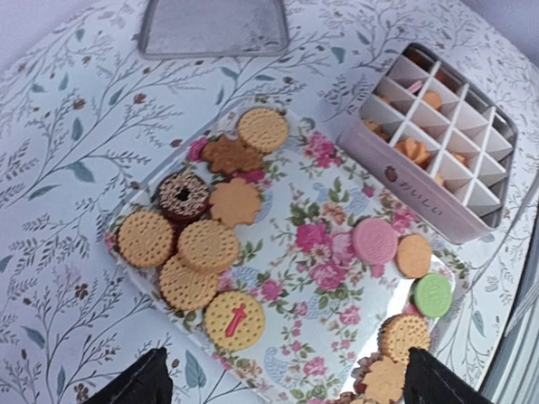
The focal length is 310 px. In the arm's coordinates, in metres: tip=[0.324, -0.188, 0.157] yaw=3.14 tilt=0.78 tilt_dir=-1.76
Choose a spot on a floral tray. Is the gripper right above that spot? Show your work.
Floral tray: at (326, 307)
Where the gripper would land: (255, 336)
Gap right in the picture ≈ 0.060 m
Gap up in the picture ≈ 0.022 m
Picture right, in the arm's axes = (cos(yaw), sin(yaw)) = (cos(3.14), sin(3.14)) = (-1.000, 0.002)
Picture up, in the arm's axes = (-sin(yaw), cos(yaw)) = (-0.002, -1.000)
Move = gap right * picture right + gap up * picture up = 0.060 * (-1.000, 0.002) + 0.022 * (-0.002, -1.000) = (-0.060, -0.022) m
New position = tip + move = (0.324, -0.188) + (-0.060, -0.022) = (0.264, -0.210) m
Distance to move = sqrt((-0.060)^2 + (-0.022)^2) = 0.064 m
Lined up (within 0.02 m)? 0.064 >= 0.02, so no
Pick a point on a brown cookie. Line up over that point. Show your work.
Brown cookie: at (236, 202)
Where the gripper would land: (255, 336)
Gap right in the picture ≈ -0.018 m
Gap up in the picture ≈ 0.107 m
Picture right, in the arm's axes = (cos(yaw), sin(yaw)) = (cos(3.14), sin(3.14)) = (-1.000, 0.002)
Picture up, in the arm's axes = (-sin(yaw), cos(yaw)) = (-0.002, -1.000)
Move = gap right * picture right + gap up * picture up = -0.018 * (-1.000, 0.002) + 0.107 * (-0.002, -1.000) = (0.018, -0.107) m
New position = tip + move = (0.324, -0.188) + (0.018, -0.107) = (0.342, -0.295) m
Distance to move = sqrt(0.018^2 + (-0.107)^2) = 0.109 m
Lined up before moving (within 0.02 m)? 0.109 >= 0.02, so no
